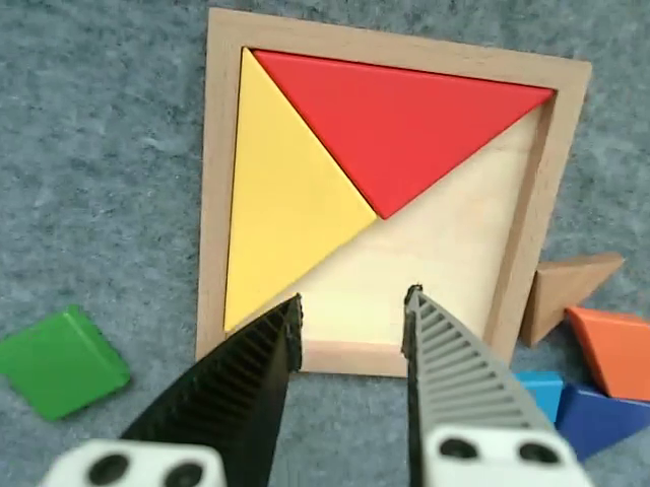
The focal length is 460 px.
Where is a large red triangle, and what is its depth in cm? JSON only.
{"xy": [406, 116], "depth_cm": 14.9}
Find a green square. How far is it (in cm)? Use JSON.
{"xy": [61, 360], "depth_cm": 16.8}
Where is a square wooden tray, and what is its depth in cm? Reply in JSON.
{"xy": [219, 182], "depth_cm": 15.3}
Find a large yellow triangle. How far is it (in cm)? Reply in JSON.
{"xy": [279, 203], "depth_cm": 15.6}
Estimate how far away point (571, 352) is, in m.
0.193
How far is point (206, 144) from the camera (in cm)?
14.9
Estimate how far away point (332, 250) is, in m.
0.162
